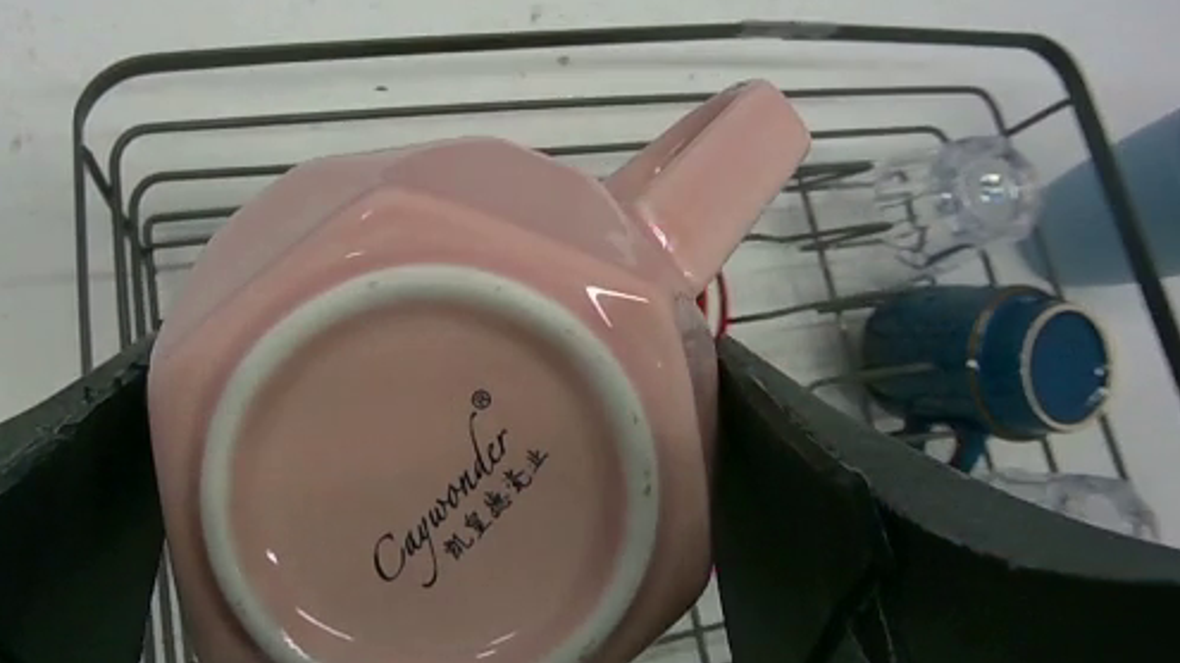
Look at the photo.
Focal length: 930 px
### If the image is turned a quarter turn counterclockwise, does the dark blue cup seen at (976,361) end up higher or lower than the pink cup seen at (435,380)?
Higher.

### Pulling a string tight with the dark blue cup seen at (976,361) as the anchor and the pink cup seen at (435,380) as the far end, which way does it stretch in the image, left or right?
Left.

